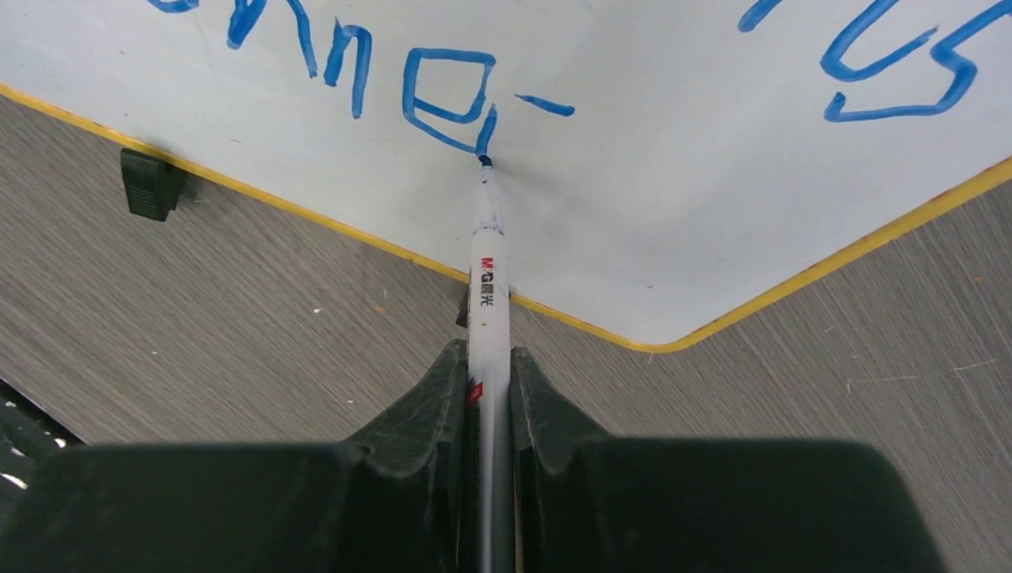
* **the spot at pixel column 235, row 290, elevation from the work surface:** 0 mm.
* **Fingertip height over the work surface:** 105 mm.
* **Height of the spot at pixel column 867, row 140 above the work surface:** 131 mm.
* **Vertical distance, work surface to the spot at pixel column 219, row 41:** 78 mm.
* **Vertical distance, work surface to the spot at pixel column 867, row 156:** 129 mm.
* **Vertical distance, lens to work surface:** 244 mm.
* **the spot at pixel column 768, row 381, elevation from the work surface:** 0 mm.
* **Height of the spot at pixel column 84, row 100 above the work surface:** 35 mm.
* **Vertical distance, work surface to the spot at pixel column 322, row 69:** 85 mm.
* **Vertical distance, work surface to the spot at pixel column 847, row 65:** 140 mm.
